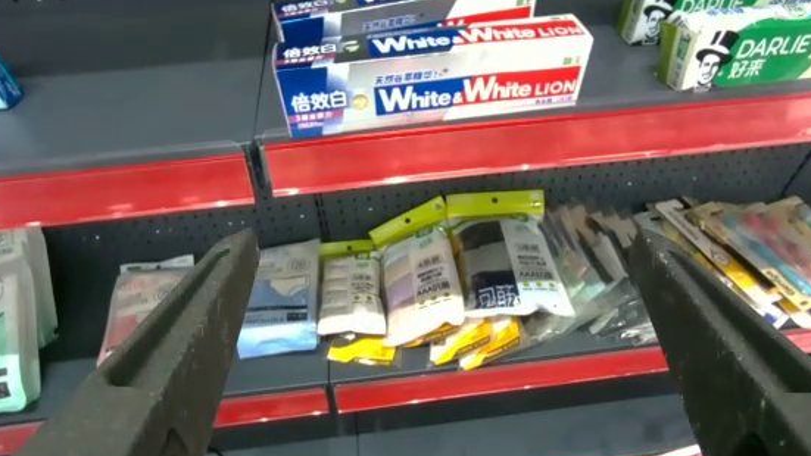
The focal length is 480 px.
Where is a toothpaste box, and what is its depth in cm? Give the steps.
Position in the image: (437, 74)
Opposite edges: (281, 92), (588, 57)
Size in pixels = sqrt((588 - 281)^2 + (92 - 57)^2) = 309 px
True size ≈ 22.4 cm
Distance = focal length * true size / size in pixels = 480 * 22.4 / 309 = 34.8 cm
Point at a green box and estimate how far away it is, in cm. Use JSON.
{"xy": [735, 47], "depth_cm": 36.8}
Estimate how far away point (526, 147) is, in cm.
38.0
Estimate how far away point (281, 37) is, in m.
0.385
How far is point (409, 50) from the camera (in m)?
0.333
